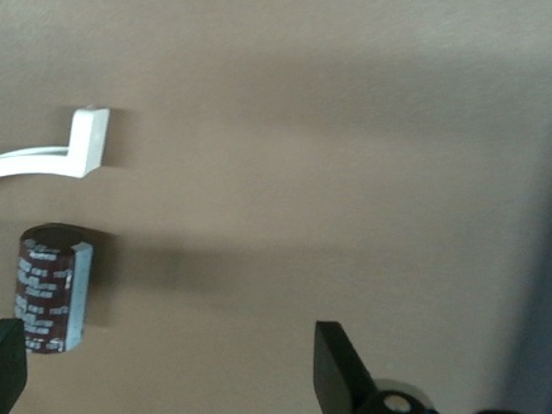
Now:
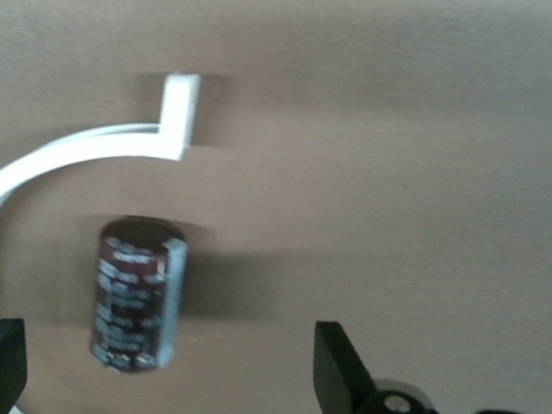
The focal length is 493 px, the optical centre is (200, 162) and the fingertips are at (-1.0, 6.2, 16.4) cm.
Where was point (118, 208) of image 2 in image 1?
[41, 215]
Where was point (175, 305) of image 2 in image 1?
[81, 296]
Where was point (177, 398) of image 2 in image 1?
[89, 380]
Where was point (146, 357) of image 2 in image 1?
[56, 340]
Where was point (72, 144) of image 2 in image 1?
[1, 162]
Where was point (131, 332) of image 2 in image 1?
[41, 318]
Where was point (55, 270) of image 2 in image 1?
out of view
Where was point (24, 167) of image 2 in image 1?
out of view
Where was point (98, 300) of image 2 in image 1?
[17, 292]
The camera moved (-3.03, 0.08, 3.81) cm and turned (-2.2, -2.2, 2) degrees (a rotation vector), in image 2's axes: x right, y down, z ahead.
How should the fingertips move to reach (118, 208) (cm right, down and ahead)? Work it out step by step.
In image 1: (41, 215)
Lens distortion: small
Without the rotation = (41, 215) rotated by (2.2, 2.2, -2) degrees = (64, 201)
Disparity in x = 64 − 118 = -54 px
Pixels from centre = 64 − 200 = -136 px
Depth = (focal length × move right − pixels from centre × move ahead) / disparity = (493 × (-3.03) − (-136) × 3.81) / (-54) = (-1493.79 − (-518.16)) / (-54) = -975.63 / (-54) = 18.1 cm
Right of the camera = (x − centre x) × depth / focal length = (118 − 200) × 18.1 / 493 = -3.0 cm
Down from the camera = (y − centre y) × depth / focal length = (208 − 162) × 18.1 / 493 = 1.7 cm
Offset = (right, down, depth) − fingertips = (-3.0, 1.7, 18.1) − (-1.0, 6.2, 16.4) = (-2.0, -4.5, 1.7) cm
Between the fingers? no
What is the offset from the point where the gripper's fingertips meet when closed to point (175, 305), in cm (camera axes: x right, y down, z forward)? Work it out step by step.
In image 1: (81, 296)
Lens distortion: small
Without the rotation = (81, 296) rotated by (2.2, 2.2, -2) degrees = (106, 279)
Disparity in x = 106 − 175 = -69 px
Pixels from centre = 106 − 200 = -94 px
Depth = (focal length × move right − pixels from centre × move ahead) / disparity = (493 × (-3.03) − (-94) × 3.81) / (-69) = (-1493.79 − (-358.14)) / (-69) = -1135.65 / (-69) = 16.5 cm
Right of the camera = (x − centre x) × depth / focal length = (175 − 200) × 16.5 / 493 = -0.8 cm
Down from the camera = (y − centre y) × depth / focal length = (305 − 162) × 16.5 / 493 = 4.8 cm
Offset = (right, down, depth) − fingertips = (-0.8, 4.8, 16.5) − (-1.0, 6.2, 16.4) = (0.2, -1.4, 0.1) cm
Between the fingers? maybe
